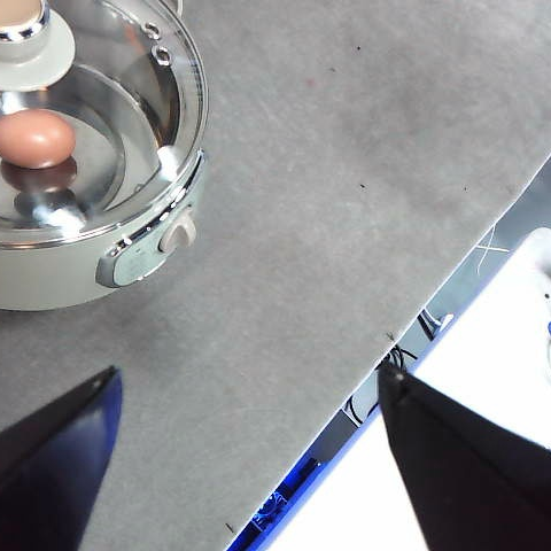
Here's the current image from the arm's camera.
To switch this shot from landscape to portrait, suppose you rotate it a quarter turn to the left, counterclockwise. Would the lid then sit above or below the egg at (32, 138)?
Above.
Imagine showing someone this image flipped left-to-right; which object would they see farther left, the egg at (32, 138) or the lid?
The lid.
